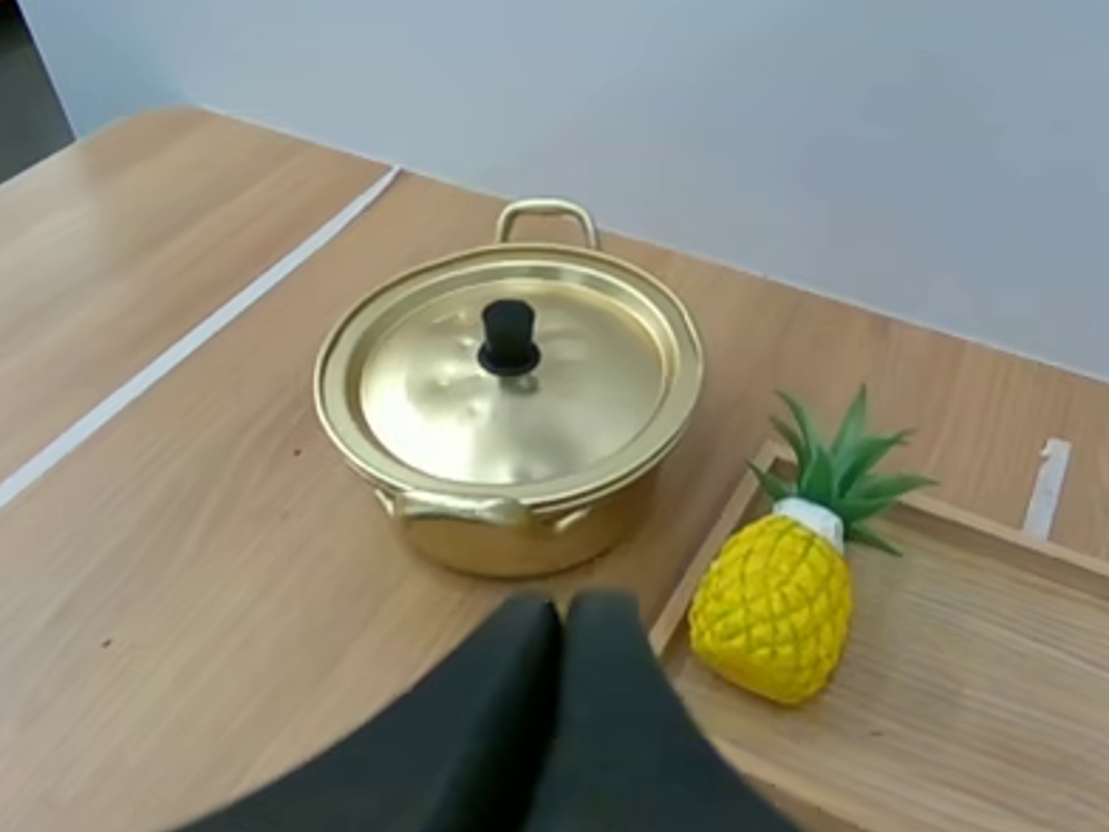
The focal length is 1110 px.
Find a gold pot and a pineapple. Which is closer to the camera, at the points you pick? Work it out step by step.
Gold pot: at (510, 389), depth ≈ 46.9 cm
Pineapple: at (776, 598), depth ≈ 40.6 cm
Depths: 40.6 < 46.9
Answer: pineapple
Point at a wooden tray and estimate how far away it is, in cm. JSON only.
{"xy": [1090, 754], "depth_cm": 42.3}
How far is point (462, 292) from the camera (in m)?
0.53
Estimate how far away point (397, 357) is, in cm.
49.0
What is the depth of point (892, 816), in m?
0.40
